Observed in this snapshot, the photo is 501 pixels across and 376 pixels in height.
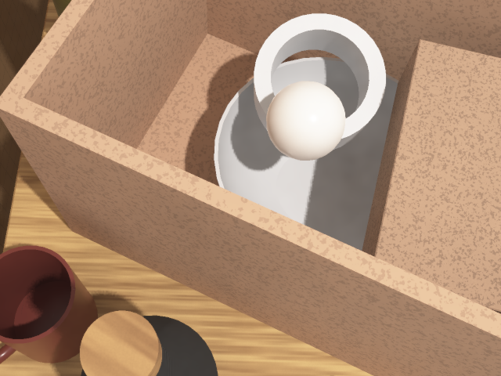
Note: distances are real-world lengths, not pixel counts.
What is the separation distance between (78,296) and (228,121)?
0.603 feet

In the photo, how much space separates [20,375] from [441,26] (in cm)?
44.5

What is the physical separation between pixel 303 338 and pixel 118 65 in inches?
10.56

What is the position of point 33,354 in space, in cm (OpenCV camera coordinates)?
(-16.6, 12.7, 49.0)

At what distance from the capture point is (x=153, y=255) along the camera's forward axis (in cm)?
52.2

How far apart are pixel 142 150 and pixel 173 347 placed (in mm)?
320

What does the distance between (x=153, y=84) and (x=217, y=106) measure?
7.9 centimetres

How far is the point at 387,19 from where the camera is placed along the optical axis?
535 mm

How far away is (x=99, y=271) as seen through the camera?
565 mm

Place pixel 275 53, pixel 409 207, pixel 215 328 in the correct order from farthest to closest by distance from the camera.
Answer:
1. pixel 215 328
2. pixel 275 53
3. pixel 409 207

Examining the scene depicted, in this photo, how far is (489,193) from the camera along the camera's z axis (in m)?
0.426

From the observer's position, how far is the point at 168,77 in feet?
2.004

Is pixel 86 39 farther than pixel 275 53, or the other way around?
pixel 275 53

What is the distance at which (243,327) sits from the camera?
0.552m

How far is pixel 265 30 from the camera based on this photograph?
2.035 feet

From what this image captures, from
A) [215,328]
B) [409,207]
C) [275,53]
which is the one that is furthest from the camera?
[215,328]

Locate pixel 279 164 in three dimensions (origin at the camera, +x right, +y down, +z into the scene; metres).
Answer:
(0.026, -0.021, 0.578)

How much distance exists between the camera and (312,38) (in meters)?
0.518

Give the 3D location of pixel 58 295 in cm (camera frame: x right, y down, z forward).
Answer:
(-16.5, 9.3, 55.1)

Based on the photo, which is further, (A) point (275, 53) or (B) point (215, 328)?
(B) point (215, 328)

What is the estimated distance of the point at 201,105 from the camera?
63.3 cm

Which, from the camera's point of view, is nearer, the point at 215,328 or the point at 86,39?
the point at 86,39

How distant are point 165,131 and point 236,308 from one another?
0.185 metres
